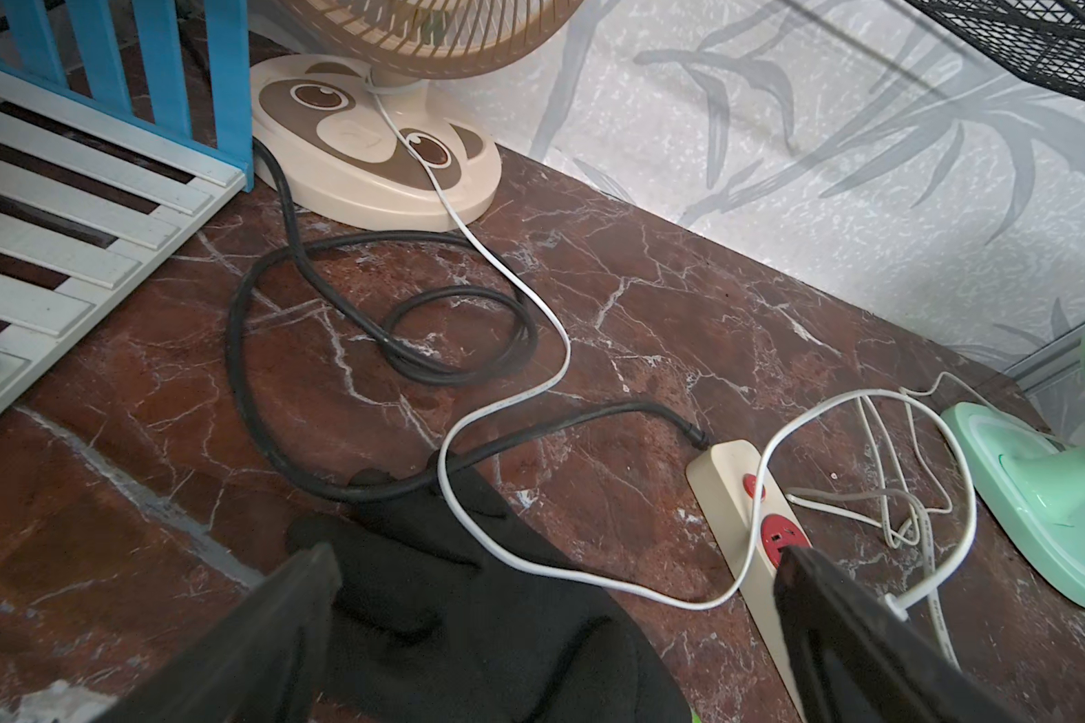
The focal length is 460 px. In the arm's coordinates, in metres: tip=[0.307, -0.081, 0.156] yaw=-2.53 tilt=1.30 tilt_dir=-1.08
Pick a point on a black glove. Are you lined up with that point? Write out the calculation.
Black glove: pixel (463, 642)
Spot straight below the gripper: (420, 693)
Gap right in the picture ≈ 0.015 m
Gap up in the picture ≈ 0.018 m
Picture right, in the arm's axes = (cos(yaw), sin(yaw)) = (cos(-2.53), sin(-2.53)) = (-0.819, -0.574)
Picture up, in the arm's axes = (-sin(yaw), cos(yaw)) = (0.574, -0.819)
Move = gap right × picture right + gap up × picture up = 0.015 × (-0.819, -0.574) + 0.018 × (0.574, -0.819) = (-0.002, -0.023) m
Goal = tip + move = (0.307, -0.081) + (-0.002, -0.023) = (0.305, -0.104) m
Distance to move = √((-0.002)² + (-0.023)²) = 0.023 m
Lined up (within 0.02 m)? 0.023 ≥ 0.02, so no
